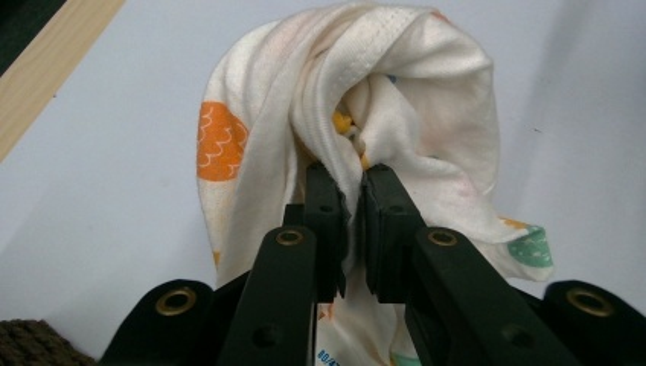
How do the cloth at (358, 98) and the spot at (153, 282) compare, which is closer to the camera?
the cloth at (358, 98)
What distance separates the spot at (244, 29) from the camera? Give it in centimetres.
about 29.1 cm
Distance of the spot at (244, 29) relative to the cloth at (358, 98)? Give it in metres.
about 0.216 m
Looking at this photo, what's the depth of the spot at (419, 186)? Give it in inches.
about 5.1 in
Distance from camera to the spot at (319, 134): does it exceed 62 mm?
yes
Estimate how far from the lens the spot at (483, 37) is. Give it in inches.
about 10.4 in
